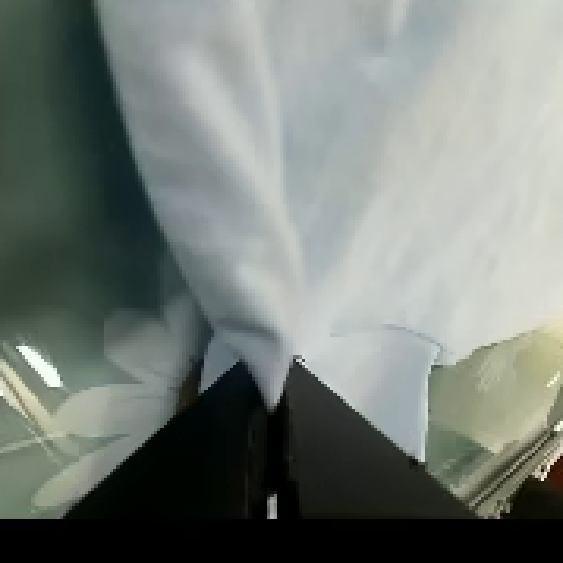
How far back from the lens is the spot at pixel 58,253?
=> About 14.5 centimetres.
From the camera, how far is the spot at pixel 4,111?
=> About 12.3 centimetres.
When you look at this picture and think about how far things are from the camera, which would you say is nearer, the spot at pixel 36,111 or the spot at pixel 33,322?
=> The spot at pixel 36,111.
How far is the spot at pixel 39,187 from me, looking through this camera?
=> About 13.5 centimetres.
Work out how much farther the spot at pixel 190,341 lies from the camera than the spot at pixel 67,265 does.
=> About 4.5 centimetres.
